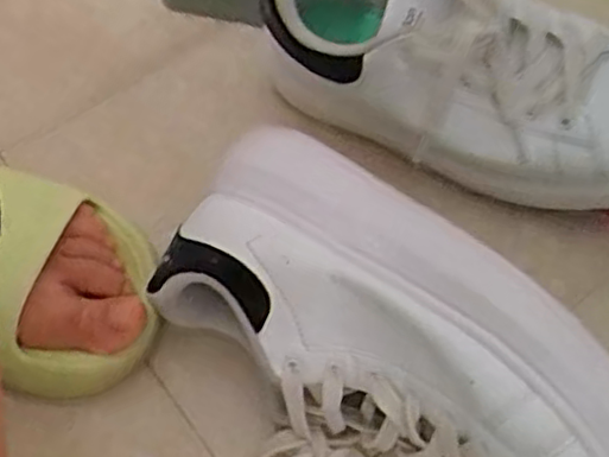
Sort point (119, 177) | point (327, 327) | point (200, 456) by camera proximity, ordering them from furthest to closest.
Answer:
point (119, 177) → point (200, 456) → point (327, 327)

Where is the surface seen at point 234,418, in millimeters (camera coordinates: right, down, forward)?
(-37, 100, 407)

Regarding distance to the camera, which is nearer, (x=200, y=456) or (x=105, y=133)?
(x=200, y=456)

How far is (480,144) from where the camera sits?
434 millimetres

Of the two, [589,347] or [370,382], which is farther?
[370,382]

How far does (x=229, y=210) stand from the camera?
0.392 m

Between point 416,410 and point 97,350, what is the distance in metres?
0.165

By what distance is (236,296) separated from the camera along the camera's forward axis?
365 millimetres

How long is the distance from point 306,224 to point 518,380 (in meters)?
0.120

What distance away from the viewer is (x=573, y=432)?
30.6 cm

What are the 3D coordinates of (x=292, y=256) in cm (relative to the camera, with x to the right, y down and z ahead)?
(-0.6, 1.3, 36.2)

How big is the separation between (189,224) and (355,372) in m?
0.113

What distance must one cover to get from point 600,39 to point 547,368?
0.205 m

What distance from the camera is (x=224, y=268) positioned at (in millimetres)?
368

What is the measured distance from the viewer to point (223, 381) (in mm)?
412

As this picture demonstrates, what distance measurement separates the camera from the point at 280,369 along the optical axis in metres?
0.359

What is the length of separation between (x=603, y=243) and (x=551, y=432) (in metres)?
0.173

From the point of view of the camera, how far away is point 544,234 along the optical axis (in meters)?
0.465

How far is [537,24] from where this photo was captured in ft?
1.420

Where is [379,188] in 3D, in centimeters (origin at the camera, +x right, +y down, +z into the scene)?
(3.5, -1.9, 36.8)

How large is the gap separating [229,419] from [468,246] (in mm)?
161

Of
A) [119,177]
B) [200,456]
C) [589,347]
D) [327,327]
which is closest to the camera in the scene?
[589,347]
